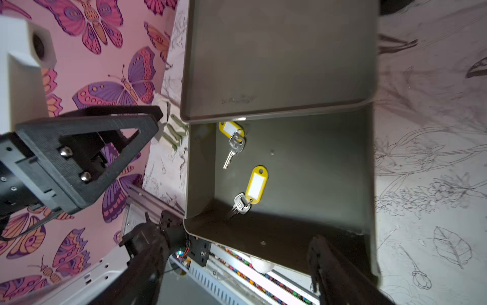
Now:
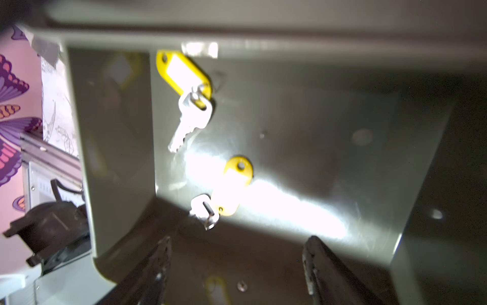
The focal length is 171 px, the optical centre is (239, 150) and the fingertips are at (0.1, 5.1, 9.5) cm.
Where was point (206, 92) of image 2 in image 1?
[241, 134]
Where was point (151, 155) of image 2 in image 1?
[213, 175]
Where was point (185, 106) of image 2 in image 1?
[232, 142]
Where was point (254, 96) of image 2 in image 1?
[265, 133]
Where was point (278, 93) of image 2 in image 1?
[278, 129]
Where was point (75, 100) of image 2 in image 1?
[190, 145]
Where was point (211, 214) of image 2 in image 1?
[245, 205]
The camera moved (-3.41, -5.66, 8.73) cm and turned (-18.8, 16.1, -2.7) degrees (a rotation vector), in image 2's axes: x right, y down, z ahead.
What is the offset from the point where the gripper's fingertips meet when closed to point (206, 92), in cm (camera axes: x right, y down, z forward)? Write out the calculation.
Same point in image 1: (241, 134)
Lens distortion: small
Without the rotation = (241, 134) rotated by (18.8, -16.1, 2.7) degrees = (192, 70)
Shift in y = 70 − 92 = -22 px
Pixels from centre = 70 − 150 = -80 px
Depth = (focal length × move down − pixels from centre × move ahead) / shift = (171 × (-5.66) − (-80) × 8.73) / (-22) = (-967.86 − (-698.4)) / (-22) = -269.46 / (-22) = 12.2 cm
Right of the camera ≈ -2.4 cm
Down from the camera ≈ -3.9 cm
Offset = (right, down, depth) − fingertips = (-2.4, -3.9, 12.2) − (0.1, 5.1, 9.5) = (-2.5, -9.0, 2.7) cm
If I closed now, would that point be between the fingertips? no
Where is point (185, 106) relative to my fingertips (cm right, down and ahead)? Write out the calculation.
Same point in image 1: (232, 142)
Lens distortion: small
Without the rotation = (232, 142) rotated by (18.8, -16.1, 2.7) degrees = (181, 79)
Shift in y = 79 − 106 = -27 px
Pixels from centre = 79 − 150 = -71 px
Depth = (focal length × move down − pixels from centre × move ahead) / shift = (171 × (-5.66) − (-71) × 8.73) / (-27) = (-967.86 − (-619.83)) / (-27) = -348.03 / (-27) = 12.9 cm
Right of the camera ≈ -4.1 cm
Down from the camera ≈ -3.1 cm
Offset = (right, down, depth) − fingertips = (-4.1, -3.1, 12.9) − (0.1, 5.1, 9.5) = (-4.2, -8.2, 3.4) cm
If I closed now, would that point be between the fingertips? no
